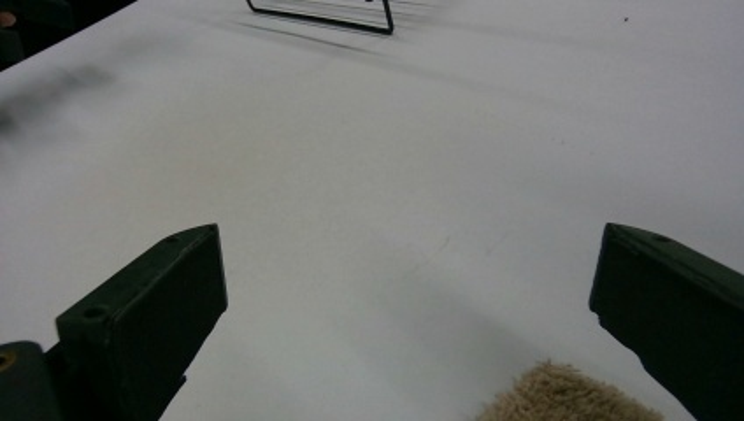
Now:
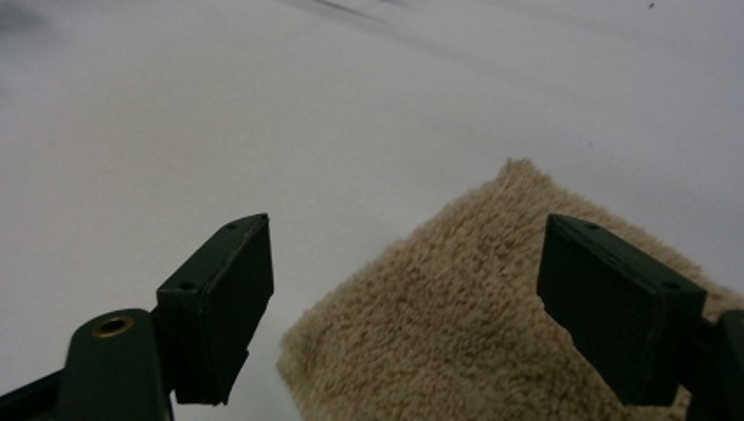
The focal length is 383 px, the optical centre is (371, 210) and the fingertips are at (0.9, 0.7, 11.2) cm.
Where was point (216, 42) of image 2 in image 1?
[243, 84]
